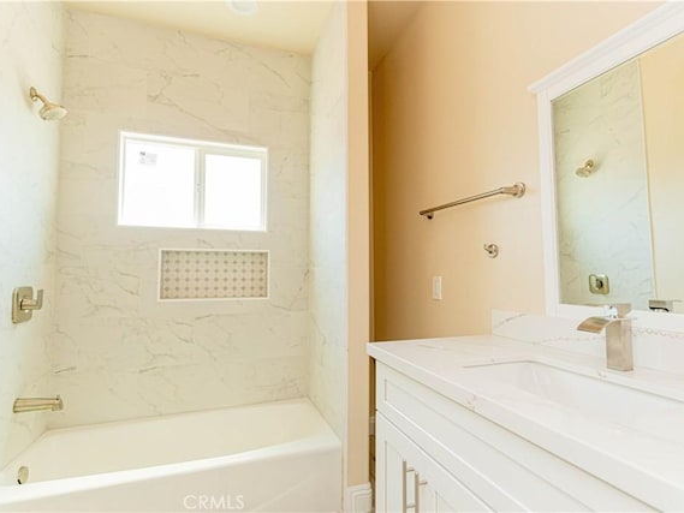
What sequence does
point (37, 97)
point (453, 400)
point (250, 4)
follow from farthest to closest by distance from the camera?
point (250, 4) → point (37, 97) → point (453, 400)

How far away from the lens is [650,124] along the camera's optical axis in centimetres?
93

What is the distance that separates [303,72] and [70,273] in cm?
184

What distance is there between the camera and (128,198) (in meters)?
2.19

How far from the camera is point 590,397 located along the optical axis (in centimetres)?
88

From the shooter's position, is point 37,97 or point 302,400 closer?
point 37,97

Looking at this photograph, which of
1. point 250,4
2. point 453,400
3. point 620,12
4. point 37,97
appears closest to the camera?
point 453,400

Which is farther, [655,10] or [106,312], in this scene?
[106,312]

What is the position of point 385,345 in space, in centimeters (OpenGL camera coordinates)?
(15, -30, -120)

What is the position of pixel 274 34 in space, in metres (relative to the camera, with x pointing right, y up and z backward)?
(-0.41, 1.36, -2.25)

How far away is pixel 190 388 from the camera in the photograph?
2.15 metres

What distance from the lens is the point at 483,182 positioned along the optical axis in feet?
5.11

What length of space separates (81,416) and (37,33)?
1.89 m

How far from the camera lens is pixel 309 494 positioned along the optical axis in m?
1.65

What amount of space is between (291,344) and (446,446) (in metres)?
1.63

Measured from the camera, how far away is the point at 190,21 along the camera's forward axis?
2.15m

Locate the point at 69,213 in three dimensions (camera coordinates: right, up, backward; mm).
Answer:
(-1449, 231, -2001)

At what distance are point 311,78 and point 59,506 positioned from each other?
2510 millimetres

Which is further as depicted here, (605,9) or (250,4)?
(250,4)

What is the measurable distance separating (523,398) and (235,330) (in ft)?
6.09

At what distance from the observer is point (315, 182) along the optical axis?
7.47 feet

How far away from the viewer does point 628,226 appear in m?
0.99

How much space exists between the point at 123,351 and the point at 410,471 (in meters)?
1.77
